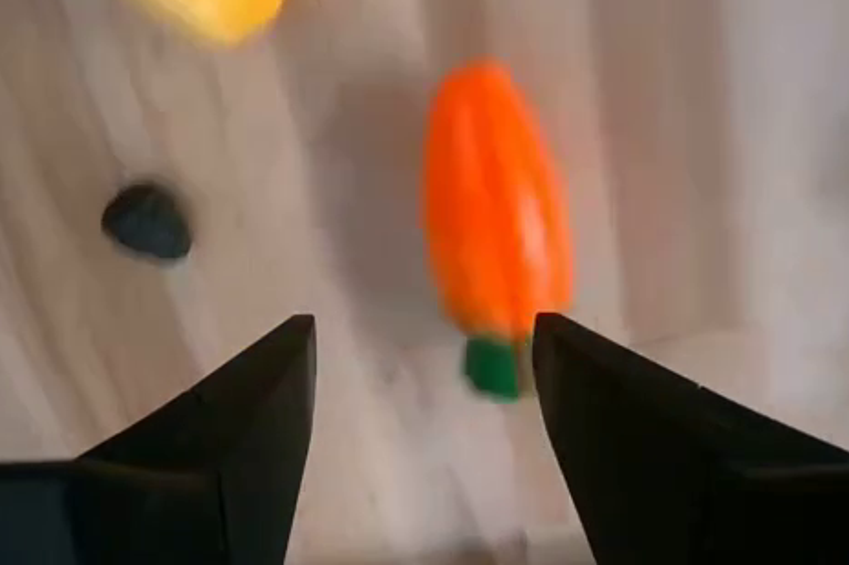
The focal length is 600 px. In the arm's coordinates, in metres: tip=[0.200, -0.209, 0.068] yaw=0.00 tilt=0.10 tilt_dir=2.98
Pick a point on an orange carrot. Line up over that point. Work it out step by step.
Orange carrot: at (498, 222)
Going straight down, the gripper lands at: (435, 243)
Offset right in the image ≈ 0.016 m
Offset up in the image ≈ 0.008 m
Image right, in the arm's axes = (cos(yaw), sin(yaw)) = (cos(0.00), sin(0.00)) = (1.000, 0.000)
Image up, in the arm's axes = (-sin(yaw), cos(yaw)) = (0.000, 1.000)
Move = offset right * image right + offset up * image up = 0.016 * (1.000, 0.000) + 0.008 * (0.000, 1.000) = (0.016, 0.008) m
New position = tip + move = (0.200, -0.209) + (0.016, 0.008) = (0.216, -0.201) m
Length of the move = sqrt(0.016^2 + 0.008^2) = 0.018 m
Lined up already (within 0.02 m)? 0.018 < 0.02, so yes
